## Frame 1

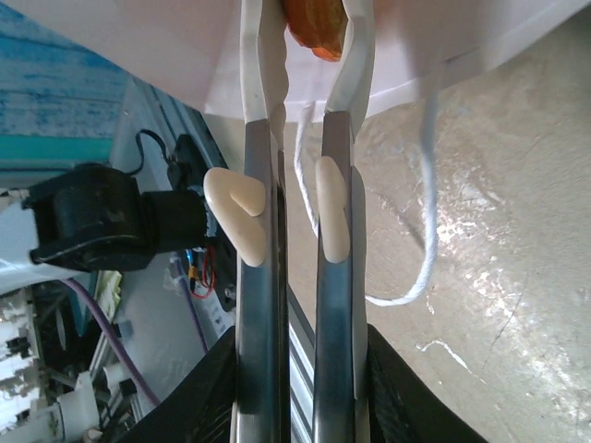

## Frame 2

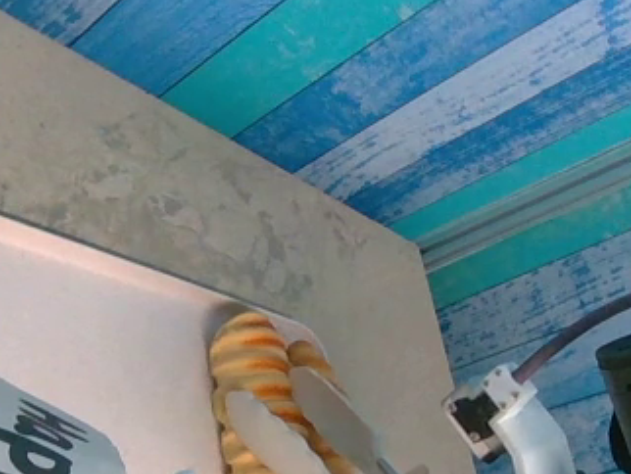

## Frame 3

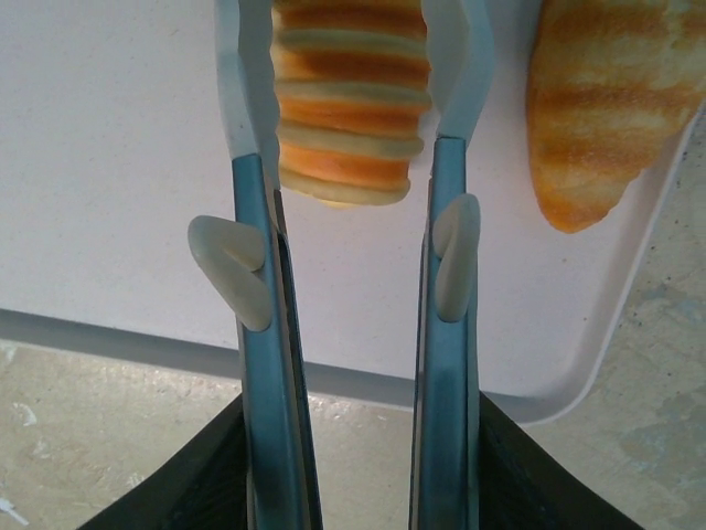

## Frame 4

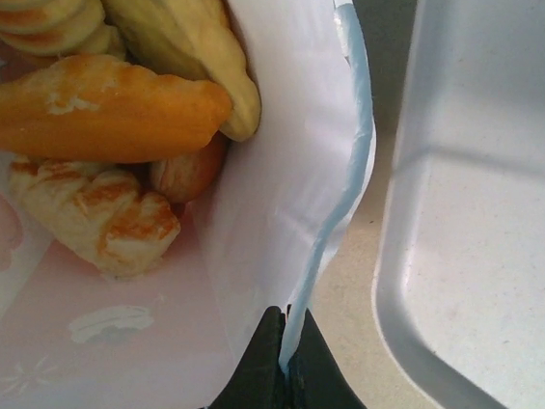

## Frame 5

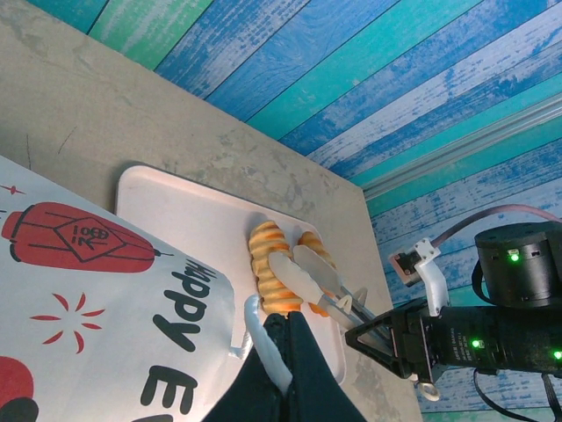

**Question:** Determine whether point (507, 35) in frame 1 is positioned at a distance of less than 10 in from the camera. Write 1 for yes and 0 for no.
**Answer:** 1

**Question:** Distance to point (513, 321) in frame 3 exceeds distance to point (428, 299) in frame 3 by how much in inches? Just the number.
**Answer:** 5.3

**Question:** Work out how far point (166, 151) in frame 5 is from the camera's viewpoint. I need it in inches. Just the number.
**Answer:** 17.6

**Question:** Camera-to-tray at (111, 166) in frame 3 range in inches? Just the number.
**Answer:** 7.5

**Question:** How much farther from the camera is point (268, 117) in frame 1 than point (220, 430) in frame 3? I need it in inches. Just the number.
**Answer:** 0.9

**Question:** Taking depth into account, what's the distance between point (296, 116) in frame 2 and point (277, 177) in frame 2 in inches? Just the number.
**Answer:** 2.3

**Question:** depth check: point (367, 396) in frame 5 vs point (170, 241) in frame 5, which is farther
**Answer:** point (367, 396) in frame 5

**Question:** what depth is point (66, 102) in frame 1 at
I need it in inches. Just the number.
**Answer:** 21.5

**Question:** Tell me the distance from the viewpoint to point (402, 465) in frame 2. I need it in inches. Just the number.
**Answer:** 27.6

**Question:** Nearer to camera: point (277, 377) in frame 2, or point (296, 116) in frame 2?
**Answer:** point (277, 377) in frame 2

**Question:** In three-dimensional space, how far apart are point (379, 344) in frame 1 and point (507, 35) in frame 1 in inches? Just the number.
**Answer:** 6.3

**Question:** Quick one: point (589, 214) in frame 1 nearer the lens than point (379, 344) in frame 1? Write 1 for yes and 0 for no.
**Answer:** 0

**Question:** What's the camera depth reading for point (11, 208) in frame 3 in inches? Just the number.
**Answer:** 7.6

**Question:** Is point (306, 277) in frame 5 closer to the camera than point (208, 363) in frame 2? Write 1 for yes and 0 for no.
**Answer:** 1

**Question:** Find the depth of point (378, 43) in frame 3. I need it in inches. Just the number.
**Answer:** 5.6

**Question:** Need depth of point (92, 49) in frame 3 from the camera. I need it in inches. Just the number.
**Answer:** 7.0

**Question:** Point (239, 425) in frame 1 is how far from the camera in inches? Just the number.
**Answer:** 2.9

